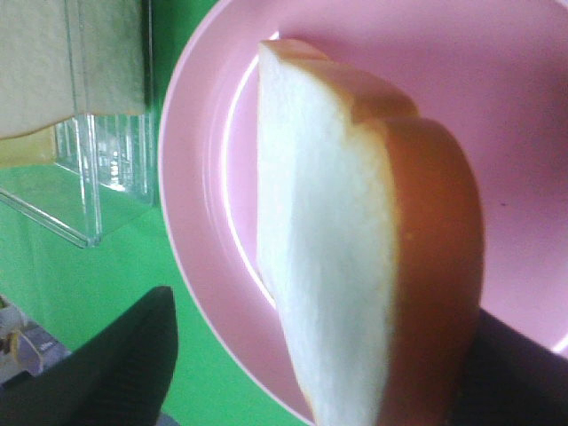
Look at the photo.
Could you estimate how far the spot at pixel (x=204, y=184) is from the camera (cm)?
about 23.4 cm
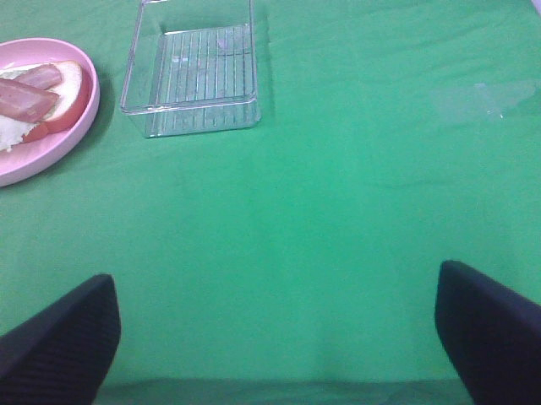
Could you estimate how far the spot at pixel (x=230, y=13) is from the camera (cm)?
about 53.4 cm
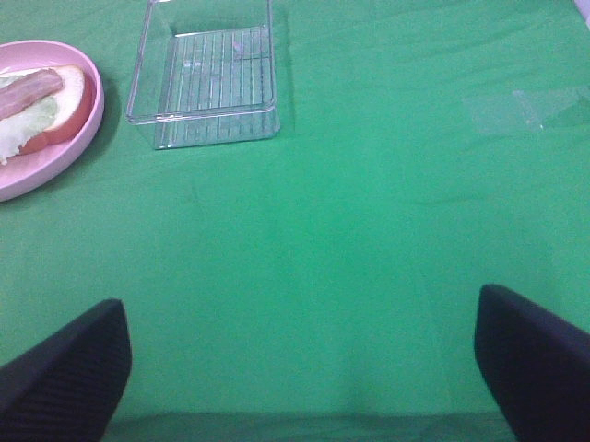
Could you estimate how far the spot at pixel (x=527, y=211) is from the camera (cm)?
about 36.9 cm
